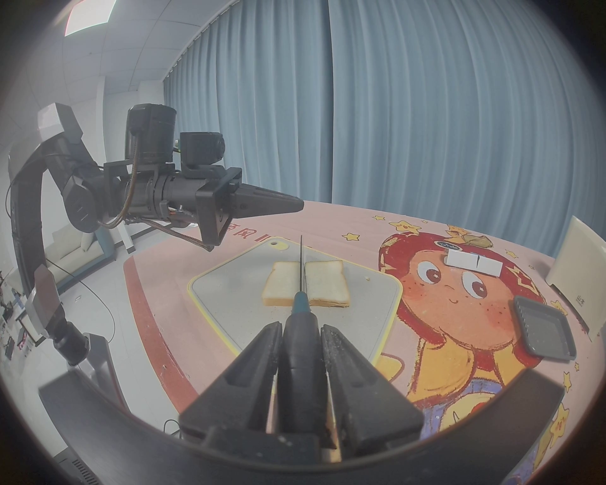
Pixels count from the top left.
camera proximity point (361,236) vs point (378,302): Point (378,302)
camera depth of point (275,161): 1.209 m
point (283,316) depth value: 0.167 m
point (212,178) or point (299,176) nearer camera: Point (212,178)
